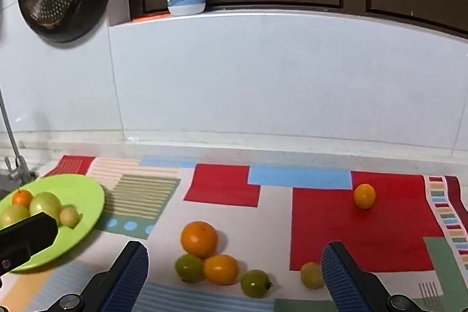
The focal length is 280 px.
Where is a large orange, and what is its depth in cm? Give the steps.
Position in the image: (200, 238)
Edges: (182, 231), (217, 247)
Size in the image = sqrt((217 - 182)^2 + (247 - 231)^2) = 38 px
True size ≈ 4.1 cm
Distance = focal length * true size / size in the image = 280 * 4.1 / 38 = 30.2 cm
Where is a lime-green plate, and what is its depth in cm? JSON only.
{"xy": [88, 212], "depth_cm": 34.6}
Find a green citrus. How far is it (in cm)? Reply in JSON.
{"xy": [188, 268], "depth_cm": 26.2}
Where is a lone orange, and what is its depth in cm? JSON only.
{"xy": [363, 195], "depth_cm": 34.9}
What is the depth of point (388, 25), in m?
0.319
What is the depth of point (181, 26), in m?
0.374
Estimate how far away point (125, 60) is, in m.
0.414
